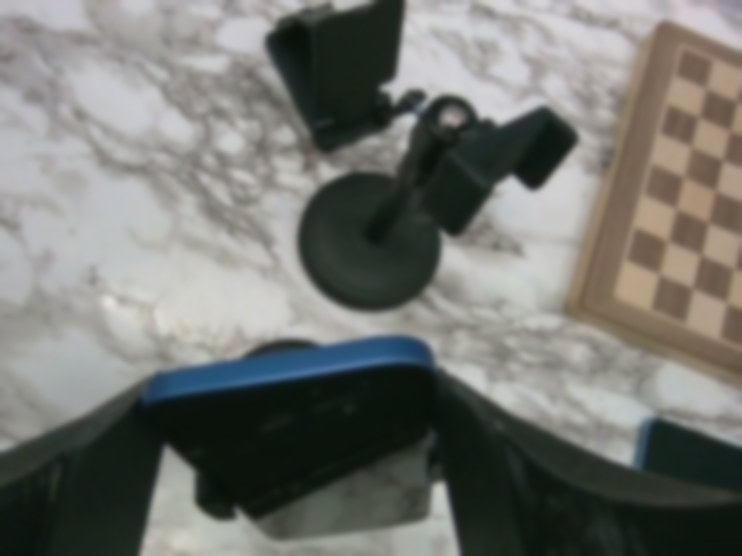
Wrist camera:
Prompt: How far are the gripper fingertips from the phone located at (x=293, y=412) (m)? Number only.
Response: 0.016

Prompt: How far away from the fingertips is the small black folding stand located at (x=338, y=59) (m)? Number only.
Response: 0.288

